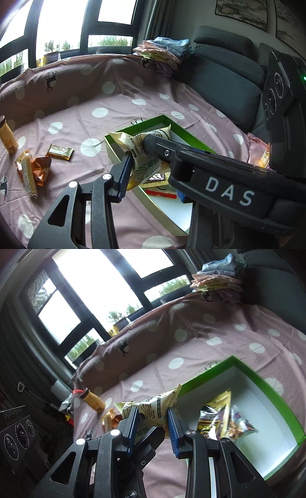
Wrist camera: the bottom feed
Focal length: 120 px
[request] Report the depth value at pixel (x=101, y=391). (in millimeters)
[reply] About 699 millimeters.
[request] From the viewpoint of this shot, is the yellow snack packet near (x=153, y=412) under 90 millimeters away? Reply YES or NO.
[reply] NO.
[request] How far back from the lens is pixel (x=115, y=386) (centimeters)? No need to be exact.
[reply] About 64 centimeters.
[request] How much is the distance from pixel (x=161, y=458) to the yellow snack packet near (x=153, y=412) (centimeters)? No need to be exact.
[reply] About 20 centimeters.
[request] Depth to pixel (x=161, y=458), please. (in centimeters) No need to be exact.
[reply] About 24 centimeters.
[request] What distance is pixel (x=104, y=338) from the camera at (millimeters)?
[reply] About 1184 millimeters.
